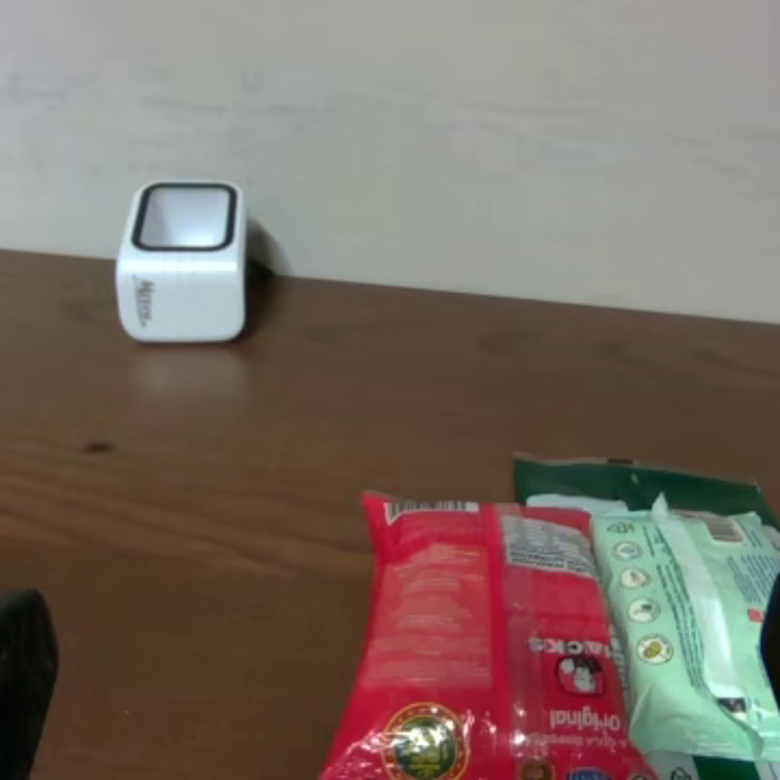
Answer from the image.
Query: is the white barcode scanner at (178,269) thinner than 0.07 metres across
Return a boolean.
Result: False
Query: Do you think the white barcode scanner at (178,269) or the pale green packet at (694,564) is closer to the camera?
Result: The pale green packet is nearer the lens.
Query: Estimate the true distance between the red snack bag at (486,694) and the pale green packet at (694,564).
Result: 11.4 centimetres or so.
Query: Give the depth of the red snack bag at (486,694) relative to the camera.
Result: That's 23.7 centimetres.
